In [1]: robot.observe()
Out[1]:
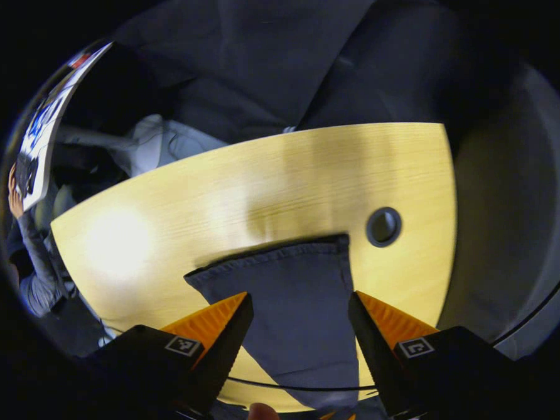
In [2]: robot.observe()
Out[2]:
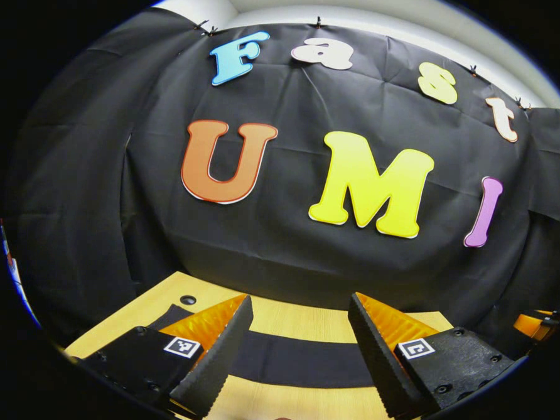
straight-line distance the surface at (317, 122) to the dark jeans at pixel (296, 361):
752 millimetres
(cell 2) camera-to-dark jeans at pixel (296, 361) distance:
351 millimetres
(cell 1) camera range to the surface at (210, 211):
195 millimetres
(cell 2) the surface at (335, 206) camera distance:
559 millimetres
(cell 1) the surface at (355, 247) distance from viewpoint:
223 millimetres
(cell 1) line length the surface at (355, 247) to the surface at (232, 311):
165 millimetres
